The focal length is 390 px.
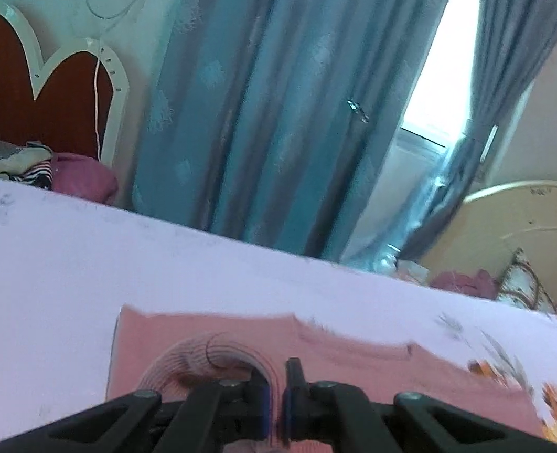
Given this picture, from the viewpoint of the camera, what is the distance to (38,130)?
4.234 ft

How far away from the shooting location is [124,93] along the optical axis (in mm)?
1290

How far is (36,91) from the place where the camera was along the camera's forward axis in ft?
4.074

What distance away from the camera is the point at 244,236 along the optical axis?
4.810ft

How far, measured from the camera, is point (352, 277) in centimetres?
60.9

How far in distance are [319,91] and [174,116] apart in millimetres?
500

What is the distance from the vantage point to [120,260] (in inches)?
17.92

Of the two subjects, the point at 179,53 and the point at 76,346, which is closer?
the point at 76,346

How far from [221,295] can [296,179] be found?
0.988 meters

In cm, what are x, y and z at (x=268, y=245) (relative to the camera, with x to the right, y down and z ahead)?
(-3.7, 7.3, 148.2)

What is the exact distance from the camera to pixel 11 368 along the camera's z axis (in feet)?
0.834

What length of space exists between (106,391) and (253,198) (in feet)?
3.907

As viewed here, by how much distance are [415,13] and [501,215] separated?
35.44 inches

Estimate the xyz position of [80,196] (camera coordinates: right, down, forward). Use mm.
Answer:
(-651, -113, 1181)

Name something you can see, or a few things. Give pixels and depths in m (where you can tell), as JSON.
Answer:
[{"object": "red scalloped headboard", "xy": [0, 70], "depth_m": 1.190}, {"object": "pink knitted sweater", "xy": [194, 337]}, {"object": "flowered bed sheet", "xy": [0, 295], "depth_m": 0.321}]

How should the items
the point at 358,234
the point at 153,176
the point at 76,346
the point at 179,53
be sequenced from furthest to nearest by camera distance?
the point at 358,234
the point at 153,176
the point at 179,53
the point at 76,346

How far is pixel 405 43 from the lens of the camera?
119.5 centimetres
